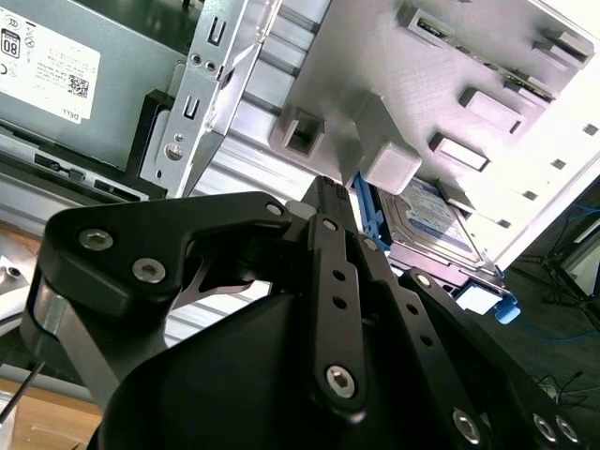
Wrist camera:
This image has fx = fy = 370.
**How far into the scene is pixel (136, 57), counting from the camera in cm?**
18.4 cm

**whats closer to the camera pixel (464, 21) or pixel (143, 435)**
pixel (143, 435)

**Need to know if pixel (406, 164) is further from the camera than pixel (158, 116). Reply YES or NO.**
YES

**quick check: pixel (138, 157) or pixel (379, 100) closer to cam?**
pixel (138, 157)

